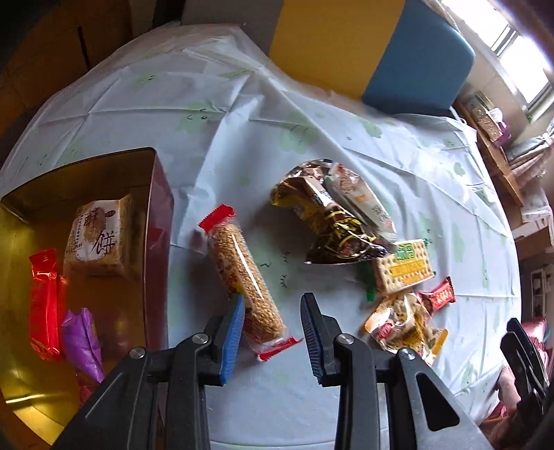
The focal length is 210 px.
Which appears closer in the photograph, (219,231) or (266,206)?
(219,231)

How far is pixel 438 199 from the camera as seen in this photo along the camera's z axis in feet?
0.825

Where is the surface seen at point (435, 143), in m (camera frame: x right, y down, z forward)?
(0.556, -0.338, 0.509)

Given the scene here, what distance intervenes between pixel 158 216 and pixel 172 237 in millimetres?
31

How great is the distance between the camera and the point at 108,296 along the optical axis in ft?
0.450

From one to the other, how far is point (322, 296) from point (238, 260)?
0.263 ft

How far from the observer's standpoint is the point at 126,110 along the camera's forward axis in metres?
0.199

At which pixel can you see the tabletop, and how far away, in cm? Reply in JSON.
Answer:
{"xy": [311, 114], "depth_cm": 24.3}

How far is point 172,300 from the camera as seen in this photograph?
150 mm

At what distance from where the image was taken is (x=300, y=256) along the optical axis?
179 mm

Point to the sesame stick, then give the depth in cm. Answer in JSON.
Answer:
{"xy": [246, 273], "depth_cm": 14.0}

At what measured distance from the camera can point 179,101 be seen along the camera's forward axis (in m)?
0.214

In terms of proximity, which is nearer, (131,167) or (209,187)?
(131,167)

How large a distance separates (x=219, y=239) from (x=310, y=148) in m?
0.148

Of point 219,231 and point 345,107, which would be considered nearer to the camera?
point 219,231

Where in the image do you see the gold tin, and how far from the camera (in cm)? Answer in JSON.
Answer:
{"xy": [152, 194], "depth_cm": 12.4}

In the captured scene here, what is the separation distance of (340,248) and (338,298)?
52 millimetres

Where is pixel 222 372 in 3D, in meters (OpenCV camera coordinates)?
(-0.018, 0.046, 0.064)

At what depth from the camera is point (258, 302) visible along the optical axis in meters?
0.134

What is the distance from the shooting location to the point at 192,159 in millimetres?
189
